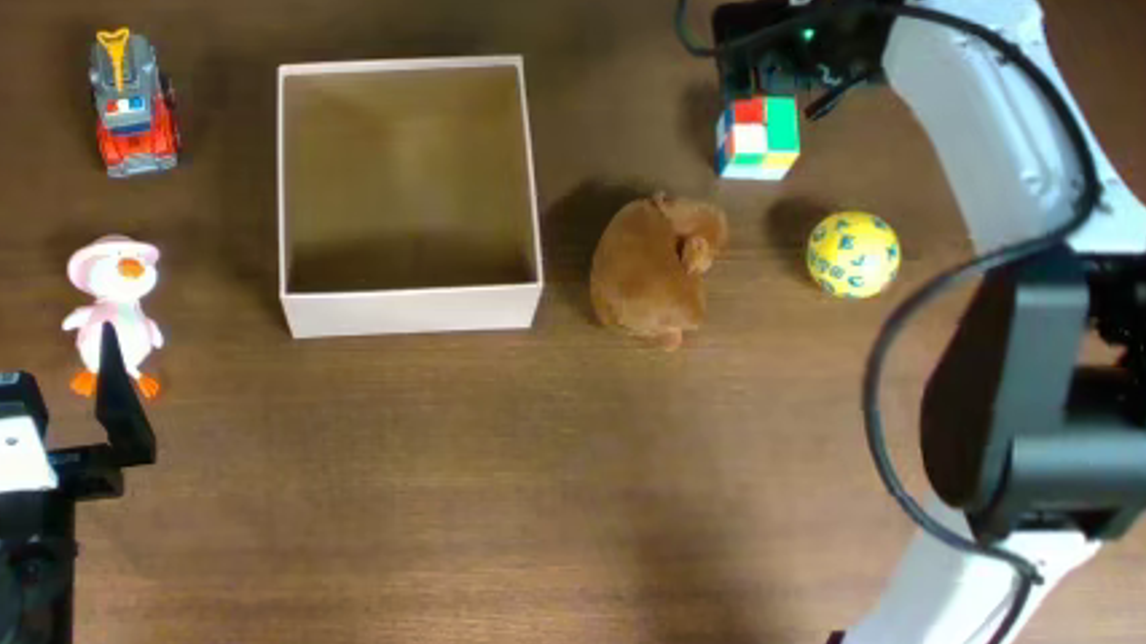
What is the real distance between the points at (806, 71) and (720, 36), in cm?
6.2
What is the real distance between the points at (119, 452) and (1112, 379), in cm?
52.8
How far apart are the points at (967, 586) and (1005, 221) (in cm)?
17.7
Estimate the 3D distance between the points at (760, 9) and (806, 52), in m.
0.044
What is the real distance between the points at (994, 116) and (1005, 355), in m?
0.123
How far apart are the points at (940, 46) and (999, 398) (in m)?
0.186
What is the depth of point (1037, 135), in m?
0.538
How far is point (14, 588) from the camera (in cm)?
59.7
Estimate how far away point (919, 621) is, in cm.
61.5
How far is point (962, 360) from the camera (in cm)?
52.2
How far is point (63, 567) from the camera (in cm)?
68.6
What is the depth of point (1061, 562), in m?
0.552
